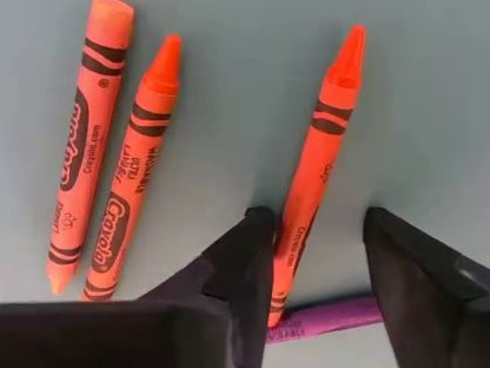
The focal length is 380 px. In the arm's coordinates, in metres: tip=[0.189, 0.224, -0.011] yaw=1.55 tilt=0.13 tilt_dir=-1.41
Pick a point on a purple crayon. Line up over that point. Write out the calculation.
Purple crayon: at (324, 317)
Spot straight below the gripper: (320, 225)
Error right in the picture ≈ 0.003 m
Error up in the picture ≈ -0.028 m
Picture right, in the arm's axes = (cos(yaw), sin(yaw)) = (cos(1.55), sin(1.55)) = (0.021, 1.000)
Picture up, in the arm's axes = (-sin(yaw), cos(yaw)) = (-1.000, 0.021)
Move = error right × picture right + error up × picture up = 0.003 × (0.021, 1.000) + (-0.028) × (-1.000, 0.021) = (0.028, 0.002) m
New position = tip + move = (0.189, 0.224) + (0.028, 0.002) = (0.217, 0.226) m
Length of the move = √(0.028² + 0.002²) = 0.028 m
Lined up before moving (within 0.02 m)? 0.028 ≥ 0.02, so no
